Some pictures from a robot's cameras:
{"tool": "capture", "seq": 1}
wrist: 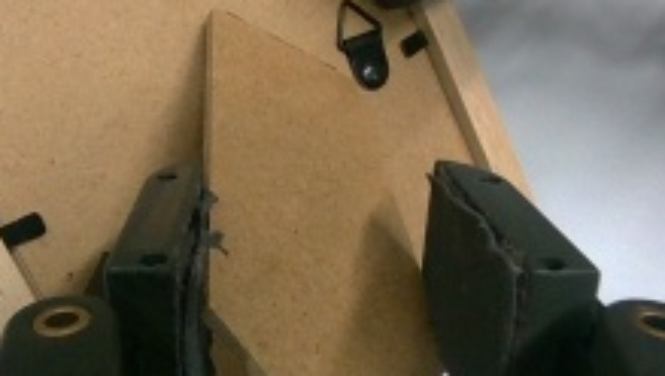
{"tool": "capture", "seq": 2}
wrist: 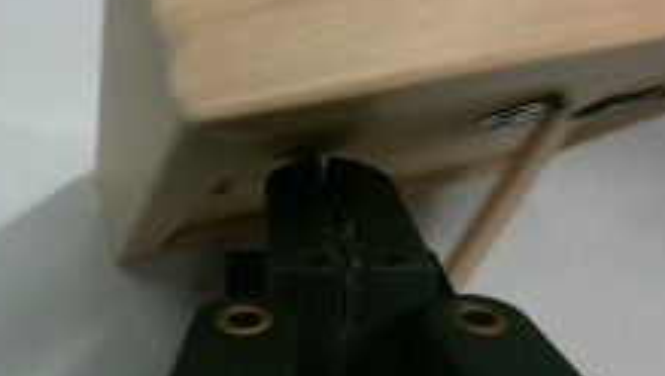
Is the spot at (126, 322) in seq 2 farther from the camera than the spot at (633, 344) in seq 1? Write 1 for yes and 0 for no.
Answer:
1
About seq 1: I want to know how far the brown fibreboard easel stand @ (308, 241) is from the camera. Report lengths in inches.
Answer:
3.5 in.
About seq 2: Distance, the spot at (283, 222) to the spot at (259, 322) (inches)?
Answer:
0.7 in.
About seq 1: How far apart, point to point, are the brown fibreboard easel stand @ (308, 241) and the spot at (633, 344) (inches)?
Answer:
1.6 in.
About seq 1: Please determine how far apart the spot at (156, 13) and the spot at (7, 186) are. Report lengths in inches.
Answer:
1.7 in.
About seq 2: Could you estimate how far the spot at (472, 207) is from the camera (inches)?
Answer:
7.5 in.
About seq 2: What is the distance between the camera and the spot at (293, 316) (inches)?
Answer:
2.8 in.
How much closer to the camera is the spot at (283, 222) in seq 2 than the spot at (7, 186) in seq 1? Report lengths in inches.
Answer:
0.9 in.
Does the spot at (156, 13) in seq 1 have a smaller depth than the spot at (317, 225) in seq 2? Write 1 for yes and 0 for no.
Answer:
0
